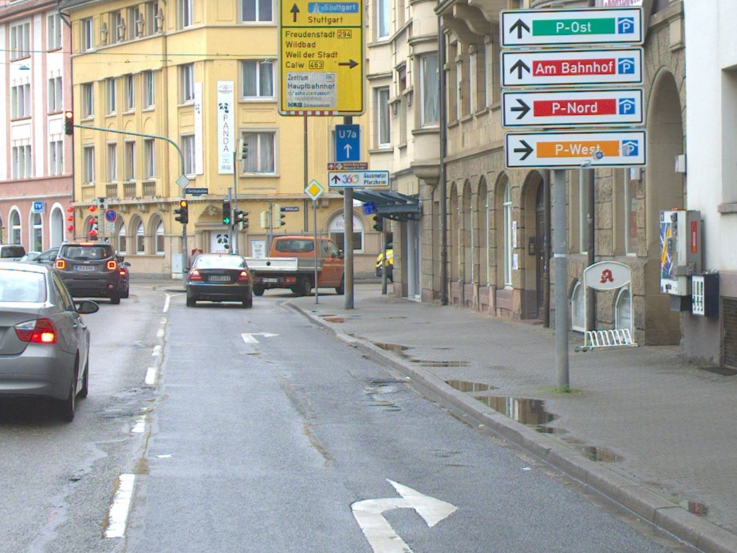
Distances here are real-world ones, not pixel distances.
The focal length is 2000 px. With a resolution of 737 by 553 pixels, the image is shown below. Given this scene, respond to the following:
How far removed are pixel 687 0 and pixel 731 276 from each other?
422 centimetres

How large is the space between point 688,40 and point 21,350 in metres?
12.1

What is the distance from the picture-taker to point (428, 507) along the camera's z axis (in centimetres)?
1215

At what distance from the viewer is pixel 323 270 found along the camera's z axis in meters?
64.6

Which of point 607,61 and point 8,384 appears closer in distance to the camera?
point 8,384

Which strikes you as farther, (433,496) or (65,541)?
(433,496)

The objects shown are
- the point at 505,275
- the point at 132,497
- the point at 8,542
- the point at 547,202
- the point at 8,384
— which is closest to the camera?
the point at 8,542

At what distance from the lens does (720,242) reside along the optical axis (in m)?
24.2

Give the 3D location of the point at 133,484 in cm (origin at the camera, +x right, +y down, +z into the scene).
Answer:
(-152, 134, 1293)

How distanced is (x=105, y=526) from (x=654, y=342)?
1689 centimetres

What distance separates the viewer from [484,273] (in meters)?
45.6

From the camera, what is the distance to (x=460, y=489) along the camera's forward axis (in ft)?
44.0

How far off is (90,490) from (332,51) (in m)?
35.5

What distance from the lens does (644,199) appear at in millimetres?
29410

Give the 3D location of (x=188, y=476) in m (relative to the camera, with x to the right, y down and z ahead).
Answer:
(-1.22, 1.34, 13.48)

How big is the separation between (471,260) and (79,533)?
3713cm

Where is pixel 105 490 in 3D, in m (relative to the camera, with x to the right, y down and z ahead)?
(-1.69, 1.37, 12.81)

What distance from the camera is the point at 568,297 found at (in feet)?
112

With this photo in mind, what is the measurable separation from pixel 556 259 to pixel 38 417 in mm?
21413

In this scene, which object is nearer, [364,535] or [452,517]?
[364,535]

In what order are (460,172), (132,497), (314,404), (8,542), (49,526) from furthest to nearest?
(460,172) → (314,404) → (132,497) → (49,526) → (8,542)

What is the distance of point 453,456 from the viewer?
615 inches

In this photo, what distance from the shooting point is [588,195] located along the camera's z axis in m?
32.8
